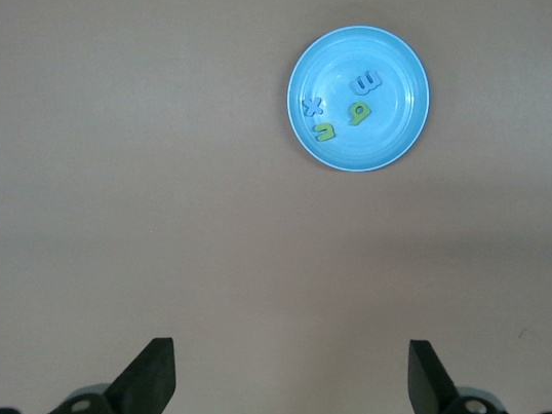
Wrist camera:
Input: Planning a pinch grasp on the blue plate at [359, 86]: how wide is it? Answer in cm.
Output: 19.9
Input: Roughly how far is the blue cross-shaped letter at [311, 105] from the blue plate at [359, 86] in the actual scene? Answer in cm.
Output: 7.4
